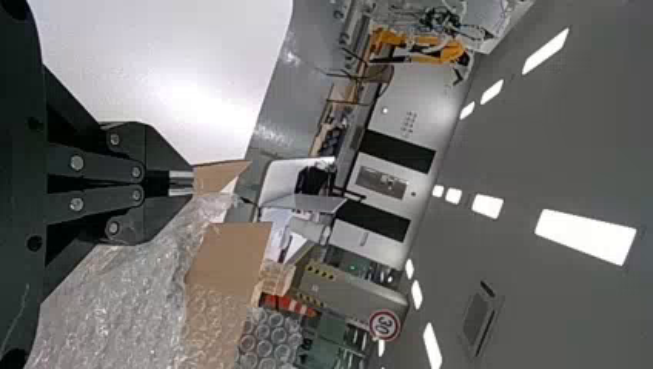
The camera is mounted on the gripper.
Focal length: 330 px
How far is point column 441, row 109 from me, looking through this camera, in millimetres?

10154

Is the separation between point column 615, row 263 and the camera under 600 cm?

yes

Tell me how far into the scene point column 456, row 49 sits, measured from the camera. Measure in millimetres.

5748

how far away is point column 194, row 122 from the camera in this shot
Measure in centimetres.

41.9

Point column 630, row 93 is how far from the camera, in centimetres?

276.7

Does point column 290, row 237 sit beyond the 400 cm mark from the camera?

no

